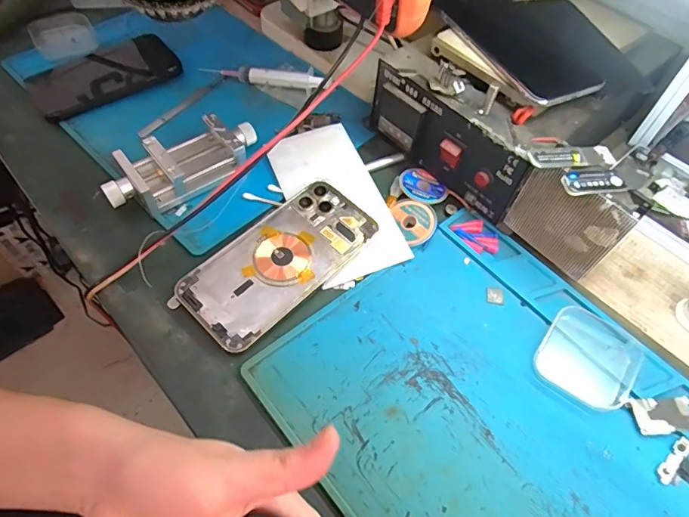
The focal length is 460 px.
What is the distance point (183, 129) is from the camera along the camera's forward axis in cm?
47.4

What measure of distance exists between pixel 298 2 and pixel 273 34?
0.369ft

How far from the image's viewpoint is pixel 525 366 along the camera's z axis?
33.9 cm

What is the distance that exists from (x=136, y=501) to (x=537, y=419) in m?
0.252

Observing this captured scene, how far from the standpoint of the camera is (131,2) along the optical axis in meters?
0.363

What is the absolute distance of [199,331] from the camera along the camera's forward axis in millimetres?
345

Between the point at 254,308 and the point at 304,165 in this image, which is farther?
the point at 304,165

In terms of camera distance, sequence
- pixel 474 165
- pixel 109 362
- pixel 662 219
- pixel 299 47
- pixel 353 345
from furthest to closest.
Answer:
pixel 109 362 → pixel 299 47 → pixel 662 219 → pixel 474 165 → pixel 353 345

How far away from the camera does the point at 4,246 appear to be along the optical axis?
1067 millimetres

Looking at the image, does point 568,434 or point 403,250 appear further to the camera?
point 403,250

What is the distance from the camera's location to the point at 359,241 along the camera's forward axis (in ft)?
1.253

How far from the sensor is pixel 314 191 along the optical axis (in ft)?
1.321

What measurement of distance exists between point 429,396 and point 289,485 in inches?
5.58

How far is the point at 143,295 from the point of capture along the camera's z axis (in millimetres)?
359

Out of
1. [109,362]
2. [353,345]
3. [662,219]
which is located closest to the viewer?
[353,345]

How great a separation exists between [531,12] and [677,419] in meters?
0.374

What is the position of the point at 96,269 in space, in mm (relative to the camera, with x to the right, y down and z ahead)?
(-197, 9, 367)

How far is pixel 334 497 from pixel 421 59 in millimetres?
350

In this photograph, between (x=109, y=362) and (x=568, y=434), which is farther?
(x=109, y=362)

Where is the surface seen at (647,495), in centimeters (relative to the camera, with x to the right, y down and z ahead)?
(19.3, 15.1, 29.5)

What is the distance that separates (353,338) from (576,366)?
16.3 centimetres

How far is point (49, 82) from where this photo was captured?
61.9cm

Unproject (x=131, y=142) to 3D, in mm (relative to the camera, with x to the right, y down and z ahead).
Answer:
(-209, -114, 454)
